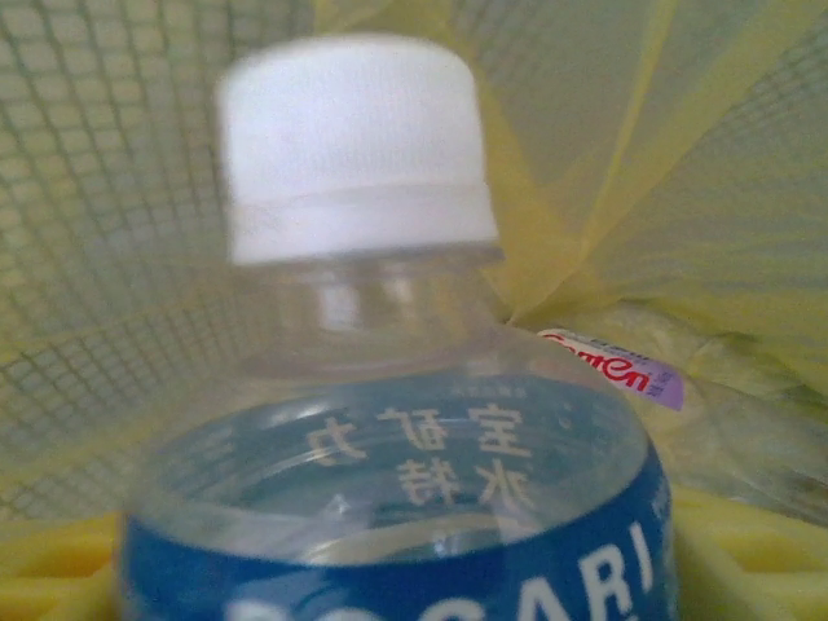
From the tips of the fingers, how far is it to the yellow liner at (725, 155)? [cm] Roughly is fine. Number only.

8

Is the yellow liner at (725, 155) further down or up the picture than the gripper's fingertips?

up

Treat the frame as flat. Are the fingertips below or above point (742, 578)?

above

